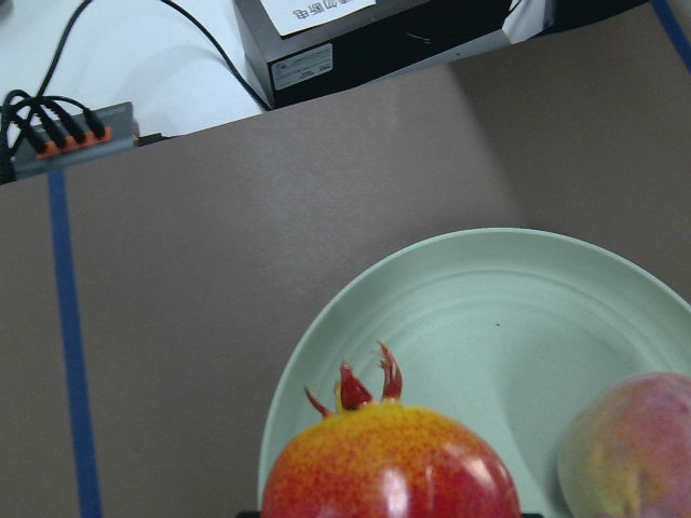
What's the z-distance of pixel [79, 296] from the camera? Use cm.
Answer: 27.4 cm
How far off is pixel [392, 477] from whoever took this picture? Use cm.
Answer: 13.2 cm
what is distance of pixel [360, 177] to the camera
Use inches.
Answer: 11.8 in
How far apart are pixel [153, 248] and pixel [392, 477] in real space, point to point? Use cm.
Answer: 20.5 cm
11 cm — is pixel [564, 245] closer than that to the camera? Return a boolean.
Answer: False
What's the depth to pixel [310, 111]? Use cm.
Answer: 31.5 cm
